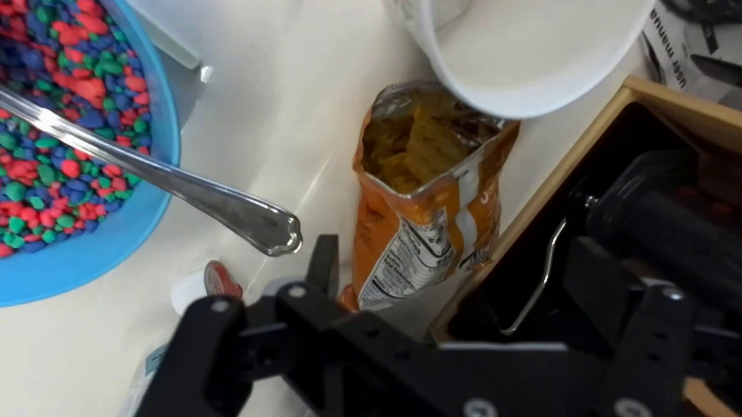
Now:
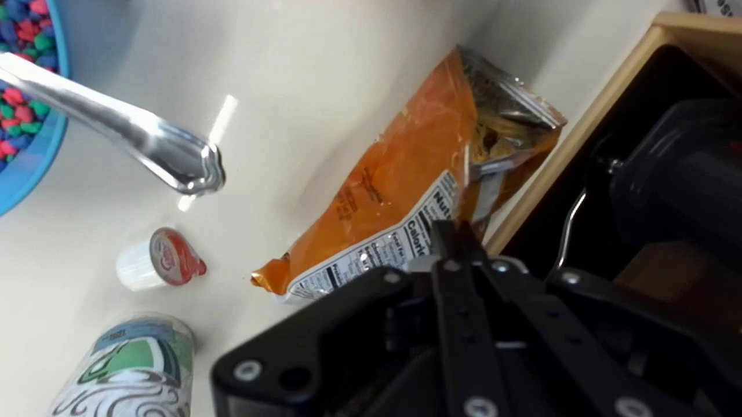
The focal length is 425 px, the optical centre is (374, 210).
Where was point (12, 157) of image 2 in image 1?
[103, 217]
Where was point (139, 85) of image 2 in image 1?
[197, 143]
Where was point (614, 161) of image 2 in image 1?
[590, 197]
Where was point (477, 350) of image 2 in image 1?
on the gripper
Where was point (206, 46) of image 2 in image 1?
[257, 109]
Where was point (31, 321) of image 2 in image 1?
[80, 343]
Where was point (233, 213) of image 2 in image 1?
hidden
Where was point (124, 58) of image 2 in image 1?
[187, 121]
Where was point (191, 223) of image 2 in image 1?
[232, 254]
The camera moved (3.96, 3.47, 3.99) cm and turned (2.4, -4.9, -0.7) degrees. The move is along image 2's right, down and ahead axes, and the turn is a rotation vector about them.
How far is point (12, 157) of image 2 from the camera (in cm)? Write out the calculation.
Same point in image 1: (103, 217)
Lens distortion: small
With the camera's turn undone = (103, 217) rotated by (-2.4, 4.9, 0.7) degrees = (151, 231)
Parallax in x = 151 - 12 = 139 px
Pixels from centre = 151 - 374 = -223 px
Depth = (focal length * move right - pixels from centre * move ahead) / parallax = (425 * 3.96 - (-223) * 3.99) / 139 = (1683 - (-889.77)) / 139 = 2572.77 / 139 = 18.5 cm
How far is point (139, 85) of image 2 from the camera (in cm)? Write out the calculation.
Same point in image 1: (197, 143)
Lens distortion: small
With the camera's turn undone = (197, 143) rotated by (-2.4, 4.9, 0.7) degrees = (240, 161)
Parallax in x = 240 - 139 = 101 px
Pixels from centre = 240 - 374 = -134 px
Depth = (focal length * move right - pixels from centre * move ahead) / parallax = (425 * 3.96 - (-134) * 3.99) / 101 = (1683 - (-534.66)) / 101 = 2217.66 / 101 = 22.0 cm
